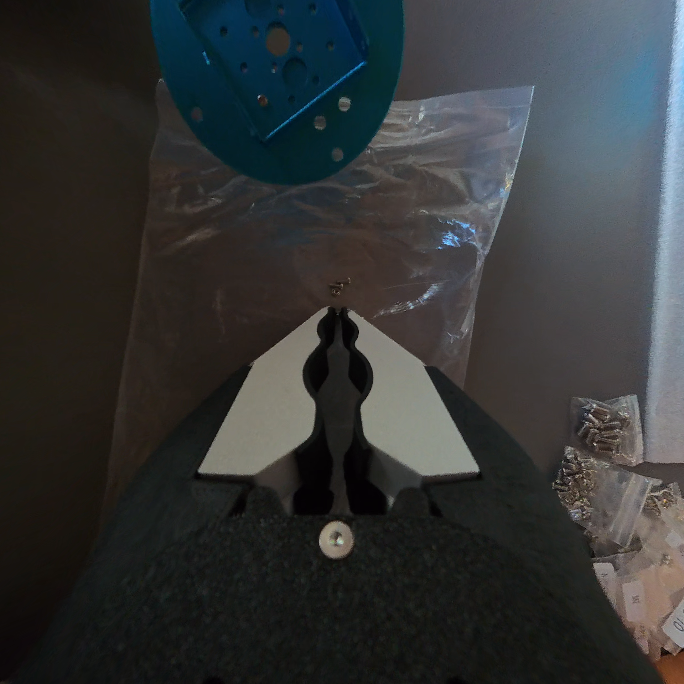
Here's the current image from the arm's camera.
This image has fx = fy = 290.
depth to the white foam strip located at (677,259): 16.8 cm
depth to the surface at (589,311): 16.9 cm
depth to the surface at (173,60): 9.3 cm
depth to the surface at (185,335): 14.7 cm
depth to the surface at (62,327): 14.0 cm
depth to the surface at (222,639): 4.0 cm
